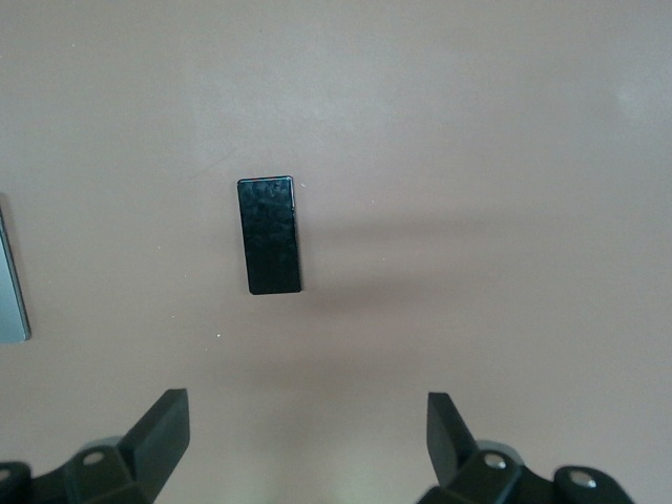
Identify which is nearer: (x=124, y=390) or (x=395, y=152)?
(x=395, y=152)

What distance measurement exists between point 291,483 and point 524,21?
73.3 cm

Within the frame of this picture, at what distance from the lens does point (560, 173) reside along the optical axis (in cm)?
53.8

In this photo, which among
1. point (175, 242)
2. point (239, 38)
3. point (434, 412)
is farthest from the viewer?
point (175, 242)

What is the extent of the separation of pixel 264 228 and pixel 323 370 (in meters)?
0.225

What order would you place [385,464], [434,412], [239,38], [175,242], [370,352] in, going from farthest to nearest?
[385,464] > [370,352] > [175,242] > [239,38] > [434,412]

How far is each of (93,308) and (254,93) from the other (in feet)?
1.229

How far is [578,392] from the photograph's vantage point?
23.95 inches

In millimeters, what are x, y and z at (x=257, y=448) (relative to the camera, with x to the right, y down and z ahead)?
(-125, 302, 625)

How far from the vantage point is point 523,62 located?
1.665 feet

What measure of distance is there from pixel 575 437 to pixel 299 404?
16.99 inches

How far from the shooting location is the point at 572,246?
1.836ft

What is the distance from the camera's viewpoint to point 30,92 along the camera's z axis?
0.510 meters

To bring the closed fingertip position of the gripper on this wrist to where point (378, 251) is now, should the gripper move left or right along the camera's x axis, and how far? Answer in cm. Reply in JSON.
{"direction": "right", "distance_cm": 6.5}

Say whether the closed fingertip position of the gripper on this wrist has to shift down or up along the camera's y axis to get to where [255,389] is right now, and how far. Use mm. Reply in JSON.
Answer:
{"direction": "down", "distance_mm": 142}

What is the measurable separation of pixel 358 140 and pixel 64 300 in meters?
0.468

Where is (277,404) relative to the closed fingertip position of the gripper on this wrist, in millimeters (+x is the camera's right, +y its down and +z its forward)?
(-81, 167, 445)

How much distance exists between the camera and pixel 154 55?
0.502 m

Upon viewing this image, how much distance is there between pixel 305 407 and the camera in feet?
2.001

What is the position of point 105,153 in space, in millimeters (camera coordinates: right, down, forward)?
(-305, -131, 527)

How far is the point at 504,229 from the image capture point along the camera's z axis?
1.817 feet

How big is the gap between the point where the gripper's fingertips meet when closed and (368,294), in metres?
0.412

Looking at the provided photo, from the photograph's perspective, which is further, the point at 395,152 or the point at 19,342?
the point at 19,342

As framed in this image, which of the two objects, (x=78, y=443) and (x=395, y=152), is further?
(x=78, y=443)

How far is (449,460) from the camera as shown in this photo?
0.389ft

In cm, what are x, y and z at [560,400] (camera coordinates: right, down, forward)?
(33.6, 22.3, 61.1)

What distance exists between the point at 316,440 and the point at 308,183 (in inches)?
15.35
